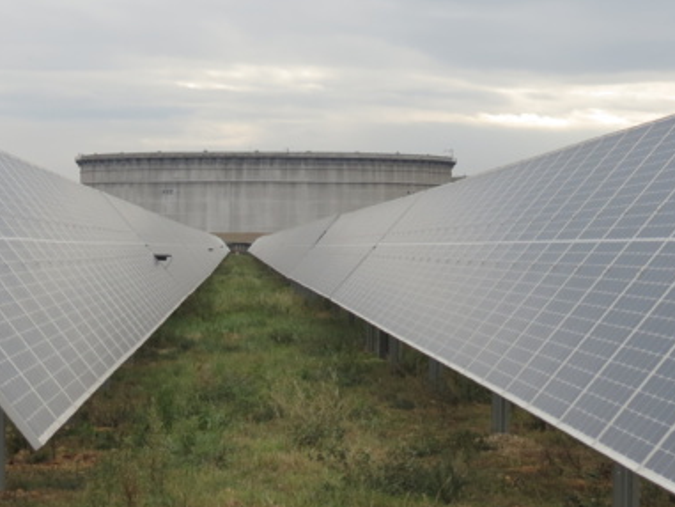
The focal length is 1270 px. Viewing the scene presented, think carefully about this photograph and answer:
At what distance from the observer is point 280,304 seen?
4306 centimetres

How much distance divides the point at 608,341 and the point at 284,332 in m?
20.1

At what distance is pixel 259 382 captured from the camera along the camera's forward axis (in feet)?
74.1

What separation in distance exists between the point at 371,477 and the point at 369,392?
7.49 m

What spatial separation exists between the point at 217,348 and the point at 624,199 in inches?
568

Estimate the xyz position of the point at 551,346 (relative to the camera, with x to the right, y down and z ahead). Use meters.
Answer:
(2.17, 0.94, 13.02)

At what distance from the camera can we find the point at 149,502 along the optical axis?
1282 centimetres

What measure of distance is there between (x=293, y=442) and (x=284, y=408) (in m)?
2.63

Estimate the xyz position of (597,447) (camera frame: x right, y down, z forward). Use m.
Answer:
(1.98, 1.47, 9.83)

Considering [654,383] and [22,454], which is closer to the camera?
[654,383]

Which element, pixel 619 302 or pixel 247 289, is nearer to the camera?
pixel 619 302

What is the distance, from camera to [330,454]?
51.0 ft

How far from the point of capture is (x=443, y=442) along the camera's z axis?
16893 millimetres

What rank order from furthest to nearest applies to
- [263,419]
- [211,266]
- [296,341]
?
[211,266]
[296,341]
[263,419]

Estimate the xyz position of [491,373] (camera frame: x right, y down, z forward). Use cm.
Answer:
(166, 129, 1388)

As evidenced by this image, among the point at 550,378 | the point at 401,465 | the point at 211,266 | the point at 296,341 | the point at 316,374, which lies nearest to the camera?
the point at 550,378

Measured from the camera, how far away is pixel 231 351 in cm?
2798

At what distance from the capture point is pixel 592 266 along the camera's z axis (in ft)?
47.1

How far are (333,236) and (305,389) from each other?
30.3 meters

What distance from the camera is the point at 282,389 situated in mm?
21365

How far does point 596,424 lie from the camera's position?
10.3 meters

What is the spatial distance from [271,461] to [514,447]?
372 centimetres

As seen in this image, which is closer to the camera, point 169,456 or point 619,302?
point 619,302
